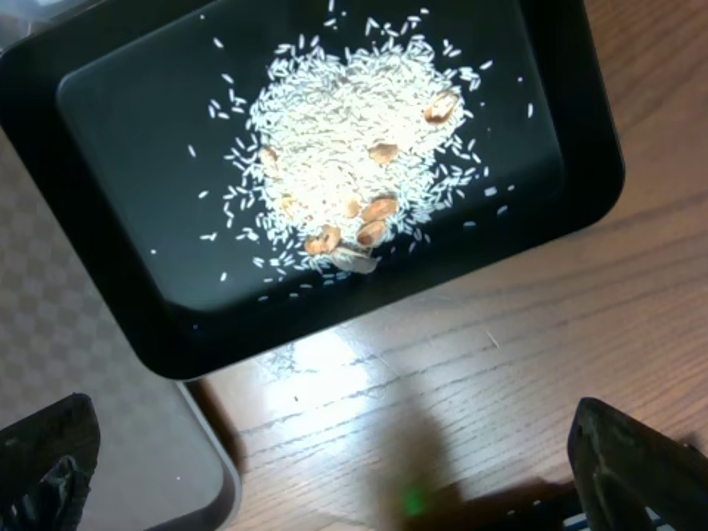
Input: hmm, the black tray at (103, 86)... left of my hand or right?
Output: Easy: left.
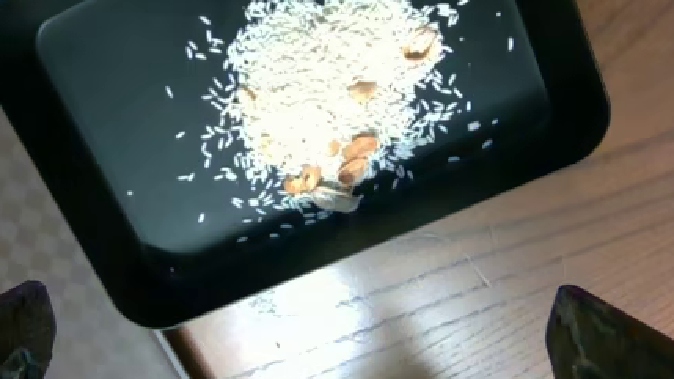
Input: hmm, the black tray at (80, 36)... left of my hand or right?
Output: Easy: left.
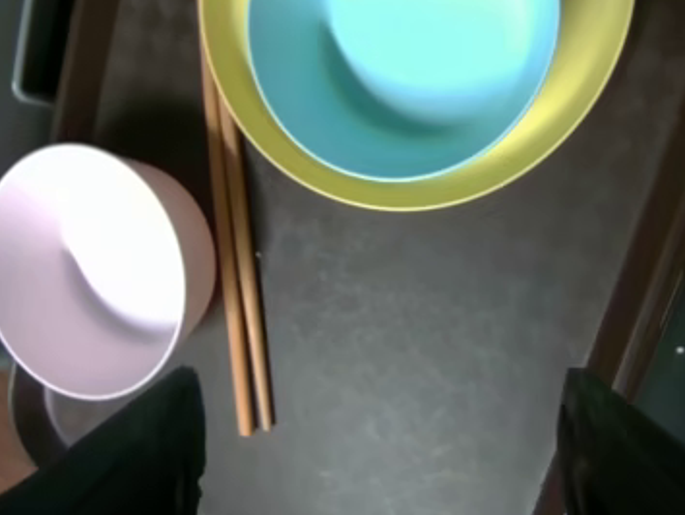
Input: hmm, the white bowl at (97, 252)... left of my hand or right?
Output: Easy: left.
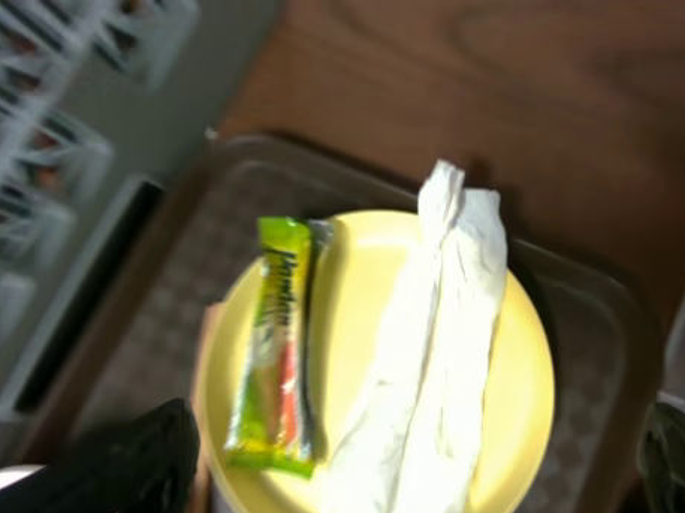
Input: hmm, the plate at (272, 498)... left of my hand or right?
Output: Easy: left.
